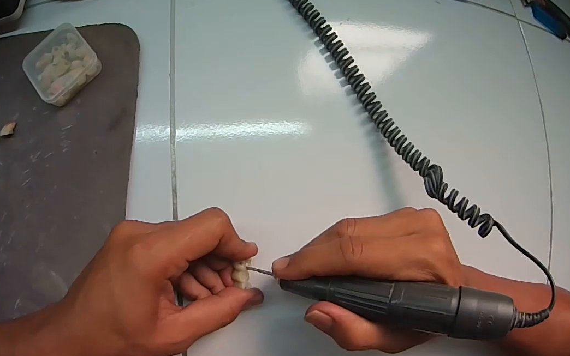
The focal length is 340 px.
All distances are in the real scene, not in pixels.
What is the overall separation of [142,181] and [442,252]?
20.6cm

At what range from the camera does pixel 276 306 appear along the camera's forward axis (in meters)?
0.235

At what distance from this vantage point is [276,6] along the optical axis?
0.256 metres

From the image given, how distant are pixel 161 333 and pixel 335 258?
0.348ft

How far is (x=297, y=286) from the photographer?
19.4 centimetres

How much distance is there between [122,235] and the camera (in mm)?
172

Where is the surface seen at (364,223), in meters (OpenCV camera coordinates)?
(0.048, 0.027, 0.196)

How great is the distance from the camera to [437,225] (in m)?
0.190

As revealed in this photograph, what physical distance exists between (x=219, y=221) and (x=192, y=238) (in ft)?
0.066

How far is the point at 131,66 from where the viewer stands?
8.99 inches

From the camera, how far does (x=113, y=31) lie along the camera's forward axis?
230mm

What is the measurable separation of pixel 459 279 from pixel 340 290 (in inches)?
3.13

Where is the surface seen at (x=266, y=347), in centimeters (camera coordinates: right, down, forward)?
(-1.0, 12.9, 23.3)

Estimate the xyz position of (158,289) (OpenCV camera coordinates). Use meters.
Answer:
(-0.067, 0.062, 0.166)

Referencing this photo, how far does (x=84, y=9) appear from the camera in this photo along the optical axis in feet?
0.752

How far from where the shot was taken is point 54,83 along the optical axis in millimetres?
209
